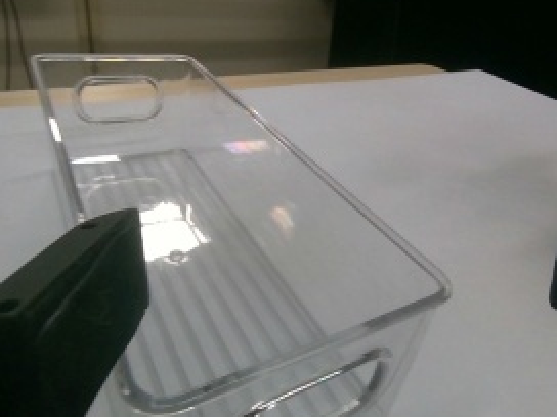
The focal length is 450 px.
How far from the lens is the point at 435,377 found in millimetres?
197

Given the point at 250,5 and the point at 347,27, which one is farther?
the point at 250,5

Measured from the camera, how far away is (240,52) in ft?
5.732

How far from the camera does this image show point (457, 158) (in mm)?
401

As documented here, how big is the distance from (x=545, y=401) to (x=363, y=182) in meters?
0.191

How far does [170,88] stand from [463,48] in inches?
48.13

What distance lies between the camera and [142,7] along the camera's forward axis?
1.463 m

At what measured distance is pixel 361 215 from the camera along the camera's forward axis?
0.552ft

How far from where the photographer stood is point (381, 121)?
1.490ft

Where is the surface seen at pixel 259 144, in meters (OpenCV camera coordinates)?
(-0.010, -0.034, 0.233)

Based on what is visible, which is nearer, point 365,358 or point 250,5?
point 365,358

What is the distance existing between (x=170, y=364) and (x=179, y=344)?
0.011 m

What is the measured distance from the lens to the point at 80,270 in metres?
0.074

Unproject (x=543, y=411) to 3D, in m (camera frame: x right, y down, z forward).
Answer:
(0.115, 0.088, 0.186)

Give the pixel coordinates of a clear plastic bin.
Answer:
[279,207]

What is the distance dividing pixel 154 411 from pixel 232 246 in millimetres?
167

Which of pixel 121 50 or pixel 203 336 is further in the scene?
pixel 121 50

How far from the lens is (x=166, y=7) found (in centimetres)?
150.6
